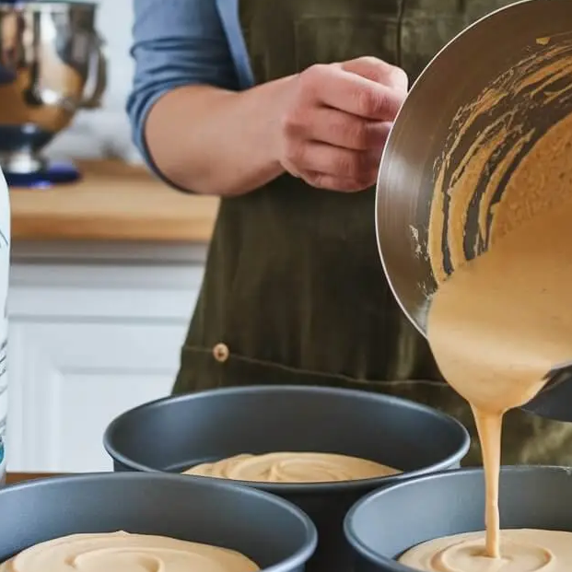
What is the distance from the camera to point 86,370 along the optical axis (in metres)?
1.99

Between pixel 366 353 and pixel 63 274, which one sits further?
pixel 63 274

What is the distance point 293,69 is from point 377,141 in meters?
0.33

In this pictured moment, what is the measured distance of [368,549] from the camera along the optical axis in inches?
31.2

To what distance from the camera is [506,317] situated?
91 centimetres

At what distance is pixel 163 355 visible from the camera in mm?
1986

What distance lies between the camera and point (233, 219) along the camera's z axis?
4.56 ft

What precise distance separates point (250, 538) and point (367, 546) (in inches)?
4.7

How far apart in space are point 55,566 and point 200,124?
0.56 m

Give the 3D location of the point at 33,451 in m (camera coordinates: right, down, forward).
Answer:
(-0.36, 0.24, 2.01)

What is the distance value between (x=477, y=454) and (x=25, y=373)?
928 mm

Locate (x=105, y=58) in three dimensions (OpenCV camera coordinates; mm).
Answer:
(-304, -383, 2345)

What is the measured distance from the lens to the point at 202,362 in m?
1.38

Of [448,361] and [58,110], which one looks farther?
[58,110]

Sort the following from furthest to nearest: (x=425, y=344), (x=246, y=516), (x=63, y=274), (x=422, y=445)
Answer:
(x=63, y=274) → (x=425, y=344) → (x=422, y=445) → (x=246, y=516)

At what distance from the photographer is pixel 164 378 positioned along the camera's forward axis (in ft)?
6.54

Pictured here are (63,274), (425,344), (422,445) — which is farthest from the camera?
(63,274)

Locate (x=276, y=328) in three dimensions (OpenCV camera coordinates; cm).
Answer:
(-1, 4, 134)

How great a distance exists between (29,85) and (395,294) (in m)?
1.26

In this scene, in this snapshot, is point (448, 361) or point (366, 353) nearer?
point (448, 361)

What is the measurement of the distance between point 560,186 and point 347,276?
0.37 m

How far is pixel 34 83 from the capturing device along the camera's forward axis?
2.07 meters

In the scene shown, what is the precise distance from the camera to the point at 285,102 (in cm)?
116
